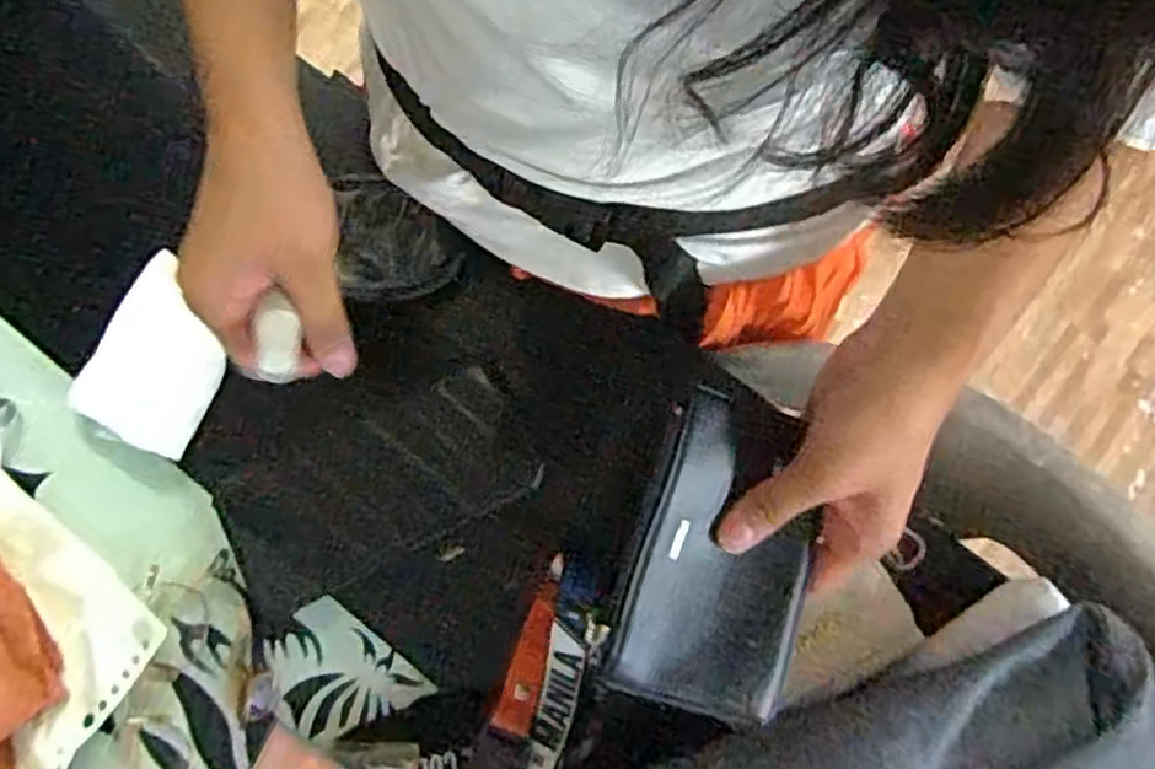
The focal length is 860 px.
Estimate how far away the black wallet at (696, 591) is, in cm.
37.2
